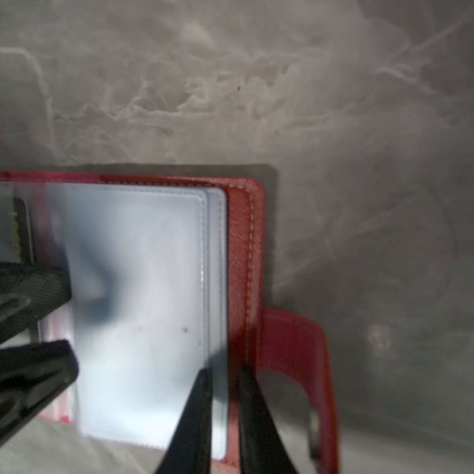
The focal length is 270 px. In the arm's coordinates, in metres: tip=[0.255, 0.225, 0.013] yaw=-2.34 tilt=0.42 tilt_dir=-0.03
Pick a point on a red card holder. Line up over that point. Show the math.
Red card holder: at (291, 349)
Where the gripper would land: (219, 381)
Offset right in the image ≈ 0.024 m
Offset up in the image ≈ 0.013 m
Image right, in the arm's axes = (cos(yaw), sin(yaw)) = (cos(-2.34), sin(-2.34)) = (-0.696, -0.718)
Image up, in the arm's axes = (-sin(yaw), cos(yaw)) = (0.718, -0.696)
Move = offset right × image right + offset up × image up = 0.024 × (-0.696, -0.718) + 0.013 × (0.718, -0.696) = (-0.007, -0.026) m
New position = tip + move = (0.255, 0.225) + (-0.007, -0.026) = (0.248, 0.199) m
Distance to move = √((-0.007)² + (-0.026)²) = 0.027 m
Already lined up (within 0.02 m)? 0.027 ≥ 0.02, so no
